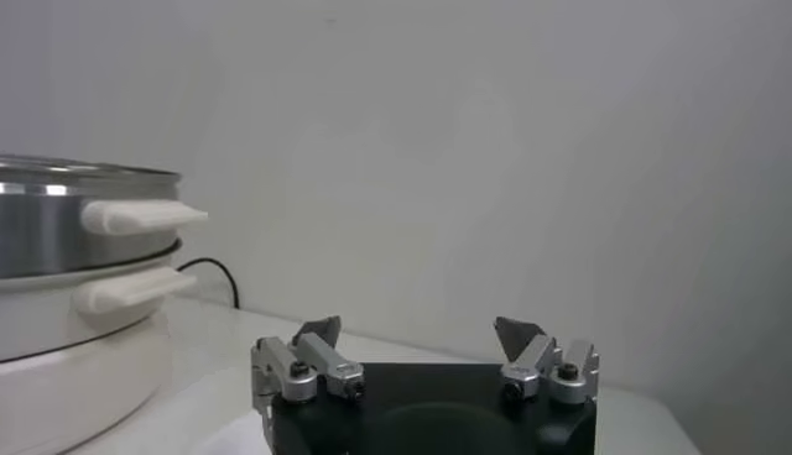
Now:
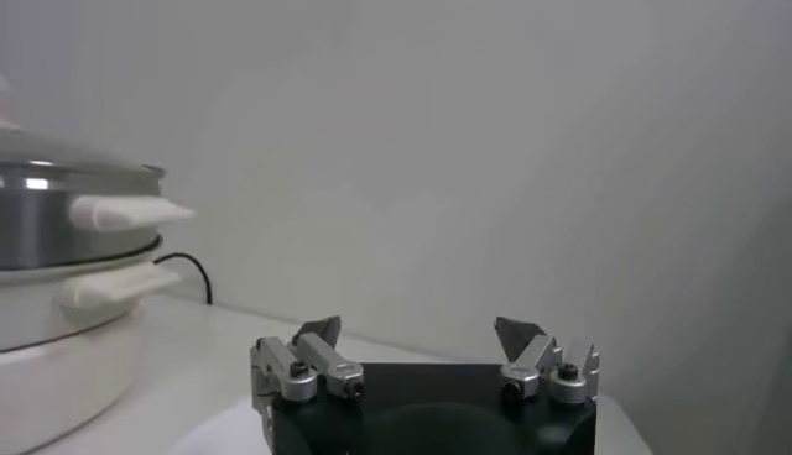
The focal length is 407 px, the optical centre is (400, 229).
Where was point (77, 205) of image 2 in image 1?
[88, 210]
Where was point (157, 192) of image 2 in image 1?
[174, 195]
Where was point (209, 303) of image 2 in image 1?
[237, 307]
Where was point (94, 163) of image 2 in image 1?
[107, 168]
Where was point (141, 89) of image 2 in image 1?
[165, 99]
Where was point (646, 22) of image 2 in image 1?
out of view
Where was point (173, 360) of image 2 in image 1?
[198, 364]
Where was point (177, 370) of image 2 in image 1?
[202, 373]
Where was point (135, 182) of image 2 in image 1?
[149, 186]
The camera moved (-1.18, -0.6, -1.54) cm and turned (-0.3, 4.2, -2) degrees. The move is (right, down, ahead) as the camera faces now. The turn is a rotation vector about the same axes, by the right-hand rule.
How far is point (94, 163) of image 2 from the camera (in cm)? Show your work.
In image 1: (107, 168)
Lens distortion: small
Corrected for the turn = (107, 168) rotated by (0.3, -4.2, 2) degrees = (61, 151)
Shift in x = 61 - 94 = -33 px
Pixels from centre = 61 - 400 = -339 px
Depth = (focal length × move right - pixels from centre × move ahead) / shift = (407 × (-1.18) - (-339) × (-1.54)) / (-33) = (-480.26 - 522.06) / (-33) = -1002.32 / (-33) = 30.4 cm
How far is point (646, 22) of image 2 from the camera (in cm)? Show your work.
In image 1: out of view, so can't triangulate
Depth ≈ 49.7 cm
